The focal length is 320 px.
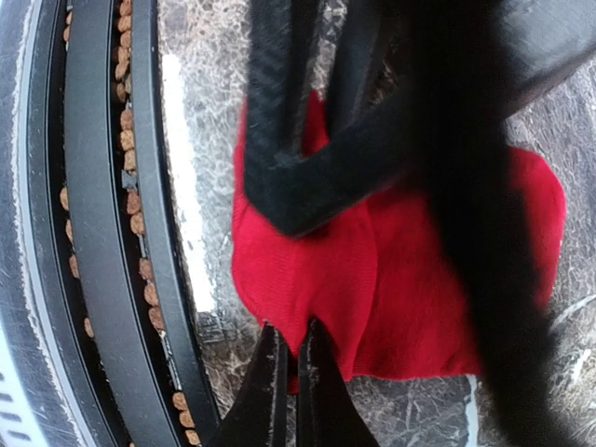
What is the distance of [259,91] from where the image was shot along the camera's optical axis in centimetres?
5.6

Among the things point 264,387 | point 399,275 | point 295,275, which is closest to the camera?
point 264,387

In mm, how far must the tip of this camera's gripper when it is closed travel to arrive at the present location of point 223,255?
34

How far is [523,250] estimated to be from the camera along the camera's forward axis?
0.10 meters

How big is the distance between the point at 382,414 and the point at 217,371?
62mm

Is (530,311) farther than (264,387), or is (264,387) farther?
(530,311)

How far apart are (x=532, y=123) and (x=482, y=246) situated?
5.9cm

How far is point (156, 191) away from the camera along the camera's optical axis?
96 millimetres

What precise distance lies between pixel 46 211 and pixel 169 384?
7.8 centimetres

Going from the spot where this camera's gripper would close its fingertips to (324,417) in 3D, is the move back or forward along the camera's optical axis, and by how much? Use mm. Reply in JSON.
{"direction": "back", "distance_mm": 36}

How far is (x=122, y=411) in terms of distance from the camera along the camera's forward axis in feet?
0.32

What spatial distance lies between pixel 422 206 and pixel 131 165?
0.10 metres

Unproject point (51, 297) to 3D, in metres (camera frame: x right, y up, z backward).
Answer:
(-0.088, -0.027, -0.094)

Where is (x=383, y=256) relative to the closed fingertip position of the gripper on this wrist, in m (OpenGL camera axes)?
(0.028, 0.020, -0.015)

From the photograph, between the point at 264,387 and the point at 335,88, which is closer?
the point at 264,387

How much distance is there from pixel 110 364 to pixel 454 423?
0.449 ft

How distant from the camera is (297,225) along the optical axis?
6.3 centimetres

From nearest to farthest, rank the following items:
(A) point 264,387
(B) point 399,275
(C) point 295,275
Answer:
(A) point 264,387
(C) point 295,275
(B) point 399,275

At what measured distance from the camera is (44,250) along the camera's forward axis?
0.308 ft

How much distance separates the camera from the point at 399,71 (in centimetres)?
9.9

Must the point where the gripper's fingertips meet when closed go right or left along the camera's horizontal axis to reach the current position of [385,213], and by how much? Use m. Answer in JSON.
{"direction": "right", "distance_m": 0.029}

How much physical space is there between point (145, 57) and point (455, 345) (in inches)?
5.90

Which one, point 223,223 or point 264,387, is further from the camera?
point 223,223

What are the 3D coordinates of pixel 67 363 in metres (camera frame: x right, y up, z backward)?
(-0.085, -0.053, -0.094)

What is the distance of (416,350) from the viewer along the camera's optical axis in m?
0.09

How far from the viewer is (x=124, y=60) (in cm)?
9.9

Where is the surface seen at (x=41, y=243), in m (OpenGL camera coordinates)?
(-0.092, -0.007, -0.094)
